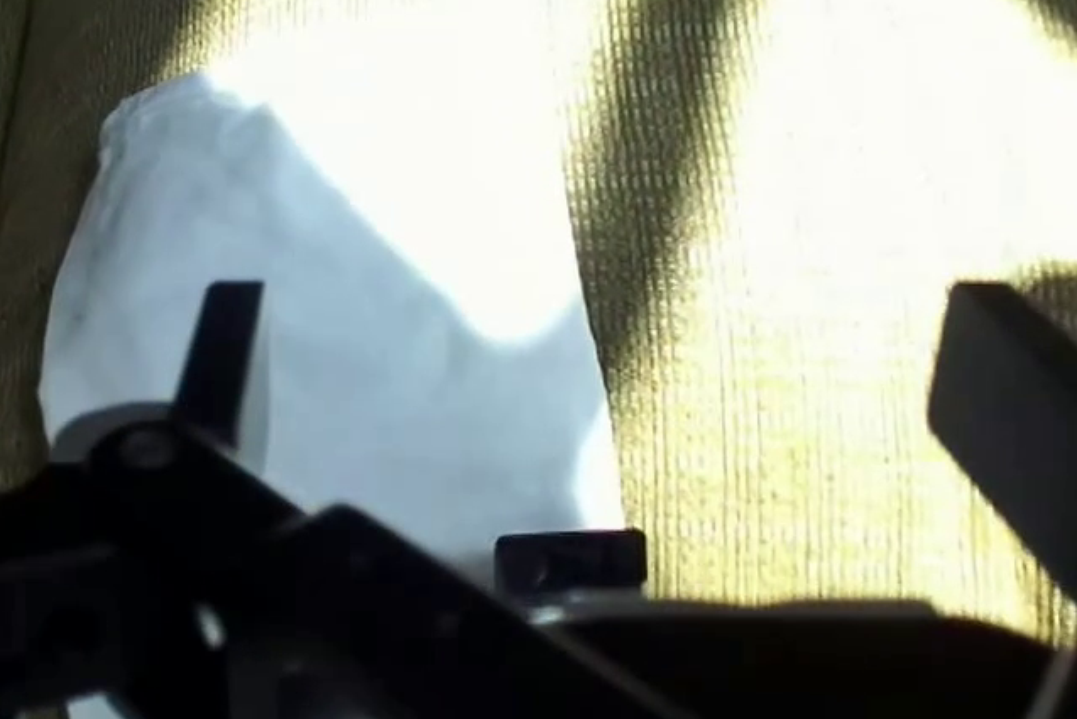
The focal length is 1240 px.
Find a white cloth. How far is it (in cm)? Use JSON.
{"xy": [338, 168], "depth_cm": 41.8}
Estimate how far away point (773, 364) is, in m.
0.39
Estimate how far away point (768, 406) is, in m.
0.39
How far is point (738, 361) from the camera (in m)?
0.39
